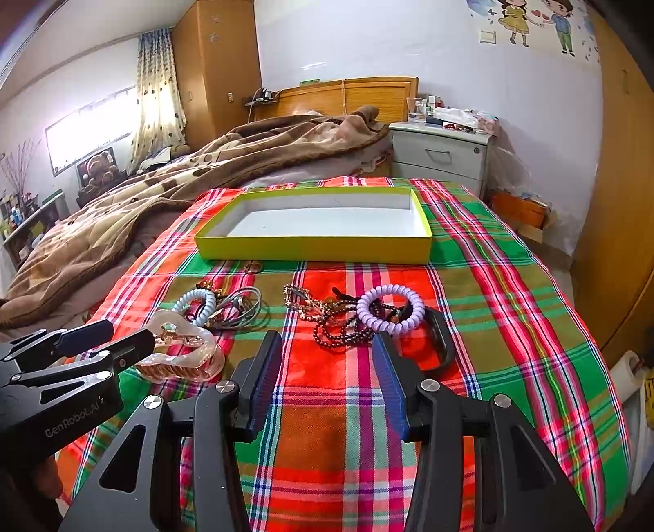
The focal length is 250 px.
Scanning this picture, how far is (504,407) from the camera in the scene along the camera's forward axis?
58 millimetres

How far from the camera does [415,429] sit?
0.206 feet

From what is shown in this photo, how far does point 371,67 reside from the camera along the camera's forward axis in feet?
3.825

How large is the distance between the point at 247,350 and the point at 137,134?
8.665 ft

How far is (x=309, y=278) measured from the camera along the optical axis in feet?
0.825

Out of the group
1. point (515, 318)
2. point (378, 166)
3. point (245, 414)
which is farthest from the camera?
point (378, 166)

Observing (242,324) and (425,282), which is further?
(425,282)

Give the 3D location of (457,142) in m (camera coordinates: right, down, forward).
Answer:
(0.485, -0.487, 0.741)

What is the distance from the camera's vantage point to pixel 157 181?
3.012 ft

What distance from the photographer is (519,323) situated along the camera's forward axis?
7.01 inches

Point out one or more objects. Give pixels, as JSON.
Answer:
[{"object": "lilac spiral hair tie", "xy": [390, 309]}, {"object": "gold chain", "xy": [305, 303]}, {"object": "dark red bead strand", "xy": [343, 332]}, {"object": "black band", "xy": [442, 344]}]

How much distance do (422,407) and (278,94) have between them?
7.181 feet

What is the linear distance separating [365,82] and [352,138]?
67.8cm

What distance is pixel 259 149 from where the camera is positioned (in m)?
1.074

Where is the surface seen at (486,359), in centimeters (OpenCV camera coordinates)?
(12.6, 6.6, 15.9)

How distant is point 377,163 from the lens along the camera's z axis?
0.975 metres

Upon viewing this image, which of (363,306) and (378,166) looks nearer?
(363,306)

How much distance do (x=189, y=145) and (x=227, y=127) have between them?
68.6 centimetres
